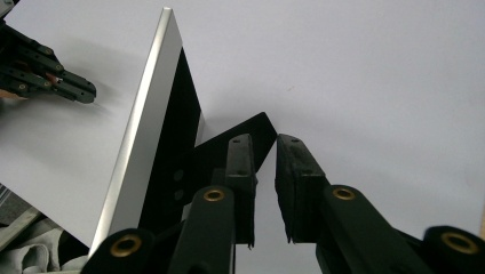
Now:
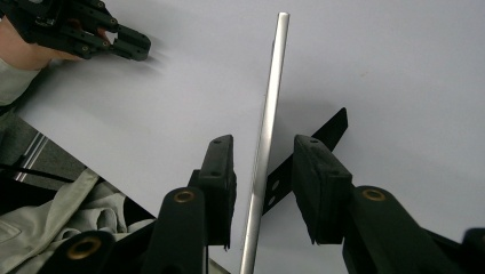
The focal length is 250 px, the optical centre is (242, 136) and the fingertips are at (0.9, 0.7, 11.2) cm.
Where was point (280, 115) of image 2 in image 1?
[213, 129]
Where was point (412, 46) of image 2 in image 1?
[330, 63]
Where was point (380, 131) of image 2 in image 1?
[307, 137]
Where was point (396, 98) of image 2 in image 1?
[320, 107]
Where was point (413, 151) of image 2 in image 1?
[338, 153]
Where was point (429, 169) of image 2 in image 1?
[354, 169]
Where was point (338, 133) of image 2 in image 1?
[267, 140]
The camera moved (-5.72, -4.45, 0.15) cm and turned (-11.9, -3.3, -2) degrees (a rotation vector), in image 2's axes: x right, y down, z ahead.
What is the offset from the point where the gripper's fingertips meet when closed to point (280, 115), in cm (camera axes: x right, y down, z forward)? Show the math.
Same point in image 1: (213, 129)
Lens distortion: small
Without the rotation = (213, 129) rotated by (11.9, 3.3, 2) degrees = (228, 75)
Disparity in x = 228 - 280 = -52 px
Pixels from centre = 228 - 242 = -14 px
Depth = (focal length · move right - pixels from centre · move ahead) / disparity = (250 · (-5.72) - (-14) · 0.15) / (-52) = (-1430 - (-2.1)) / (-52) = -1427.9 / (-52) = 27.5 cm
Right of the camera = (x - centre x) · depth / focal length = (280 - 242) · 27.5 / 250 = 4.2 cm
Down from the camera = (y - centre y) · depth / focal length = (115 - 136) · 27.5 / 250 = -2.3 cm
Offset = (right, down, depth) - fingertips = (4.2, -2.3, 27.5) - (0.9, 0.7, 11.2) = (3.3, -3.0, 16.3) cm
Is that point where the fingertips would close? no
